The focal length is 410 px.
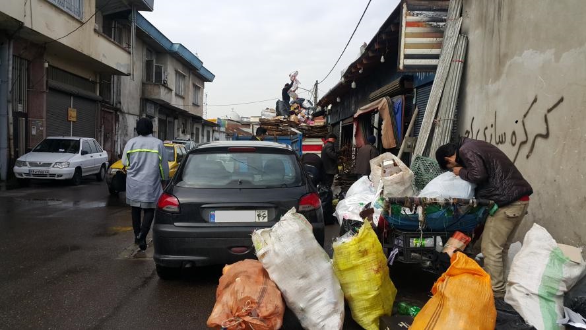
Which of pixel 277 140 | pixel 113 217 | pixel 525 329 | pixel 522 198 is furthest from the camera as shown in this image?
pixel 277 140

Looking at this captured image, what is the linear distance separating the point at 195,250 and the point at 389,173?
90.5 inches

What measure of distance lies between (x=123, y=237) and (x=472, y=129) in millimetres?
5755

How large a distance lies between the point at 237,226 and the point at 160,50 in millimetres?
25061

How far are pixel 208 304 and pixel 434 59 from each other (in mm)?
5913

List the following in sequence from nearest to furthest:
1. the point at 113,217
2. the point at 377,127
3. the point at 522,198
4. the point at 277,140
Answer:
the point at 522,198 < the point at 113,217 < the point at 377,127 < the point at 277,140

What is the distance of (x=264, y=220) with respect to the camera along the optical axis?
3979mm

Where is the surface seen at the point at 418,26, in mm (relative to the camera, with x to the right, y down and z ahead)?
(2212, -2457, 7301)

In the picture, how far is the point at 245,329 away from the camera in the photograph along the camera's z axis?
2.65 m

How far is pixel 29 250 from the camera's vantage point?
5426 mm

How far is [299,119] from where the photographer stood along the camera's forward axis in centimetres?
1717

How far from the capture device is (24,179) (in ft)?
40.7

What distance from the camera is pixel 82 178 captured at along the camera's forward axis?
1408cm

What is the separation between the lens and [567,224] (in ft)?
14.2

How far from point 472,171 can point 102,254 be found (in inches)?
179

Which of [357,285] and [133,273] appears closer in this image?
[357,285]

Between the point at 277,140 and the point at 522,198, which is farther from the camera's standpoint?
the point at 277,140

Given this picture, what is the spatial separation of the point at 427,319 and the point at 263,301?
1.06 metres

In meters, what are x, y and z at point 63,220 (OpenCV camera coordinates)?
(-4.24, 1.01, 7.60)

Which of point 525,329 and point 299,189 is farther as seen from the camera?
point 299,189

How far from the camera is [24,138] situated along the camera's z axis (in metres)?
14.5

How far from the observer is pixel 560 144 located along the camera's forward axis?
446 centimetres

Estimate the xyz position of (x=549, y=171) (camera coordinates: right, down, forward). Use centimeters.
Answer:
(289, 8, 465)
